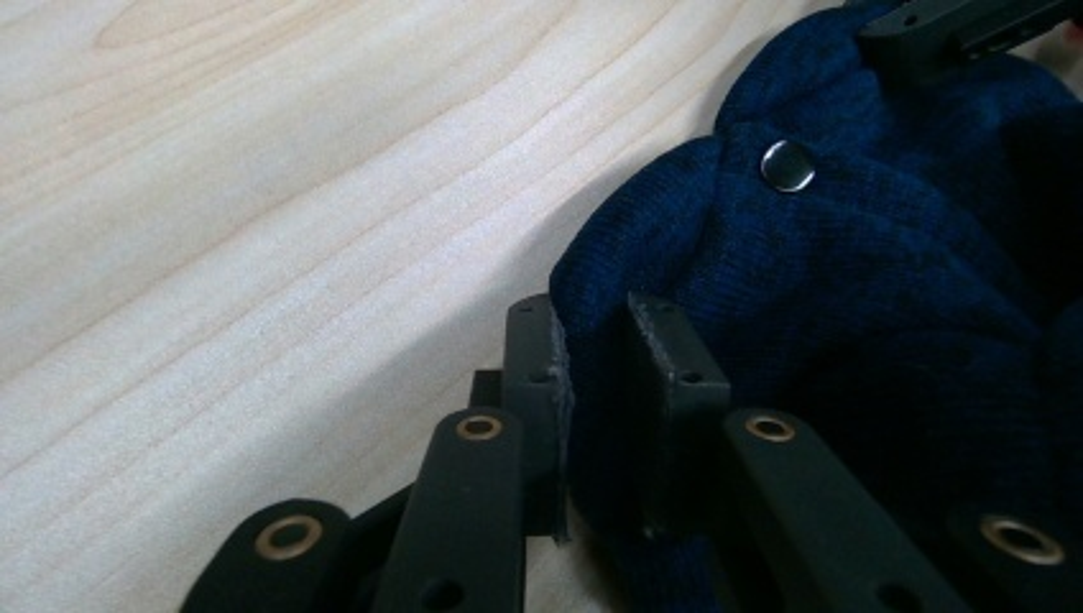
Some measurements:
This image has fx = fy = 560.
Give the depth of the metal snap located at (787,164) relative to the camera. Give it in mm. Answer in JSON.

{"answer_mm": 103}

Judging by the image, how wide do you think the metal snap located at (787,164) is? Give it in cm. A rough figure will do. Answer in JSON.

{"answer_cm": 1}

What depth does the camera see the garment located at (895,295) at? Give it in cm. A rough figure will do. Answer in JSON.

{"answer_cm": 9}

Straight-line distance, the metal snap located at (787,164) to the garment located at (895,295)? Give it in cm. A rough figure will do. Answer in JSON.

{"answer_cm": 3}

